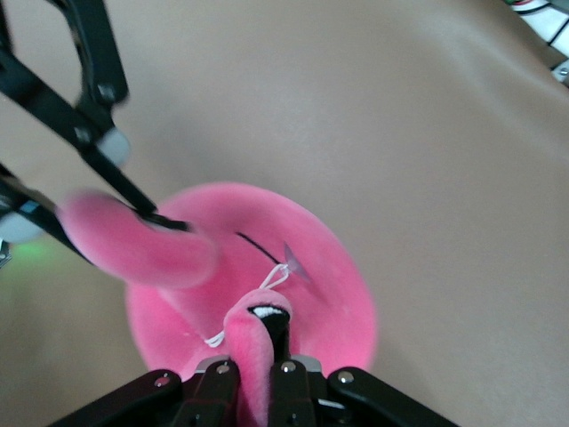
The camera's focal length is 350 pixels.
In normalised coordinates running from -1 at the right edge to +1 at the left edge, is the ear's horizontal coordinate positive or negative?
A) positive
B) negative
Answer: A) positive
If I drag the ear straight away from the pink toy, which way does it move in the image, right or left?
A) right
B) left
Answer: B) left
